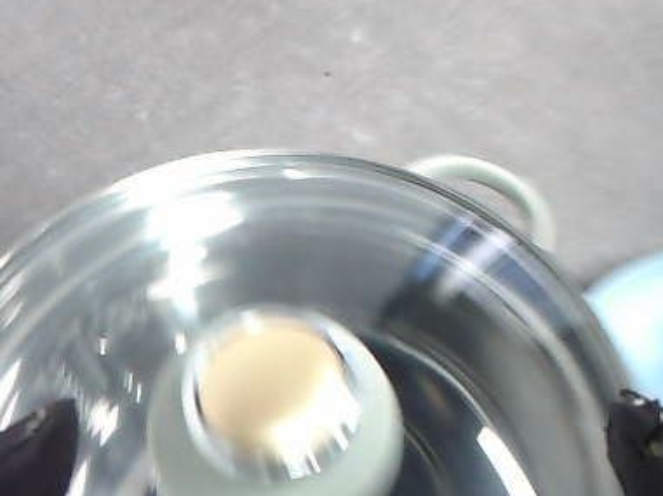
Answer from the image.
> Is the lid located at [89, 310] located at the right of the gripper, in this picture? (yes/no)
No
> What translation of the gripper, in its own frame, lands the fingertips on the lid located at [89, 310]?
9.1 cm to the left; 4.4 cm down; 14.2 cm forward
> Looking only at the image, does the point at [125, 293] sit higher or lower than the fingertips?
Higher
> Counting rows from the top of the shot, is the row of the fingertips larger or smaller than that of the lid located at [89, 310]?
Larger
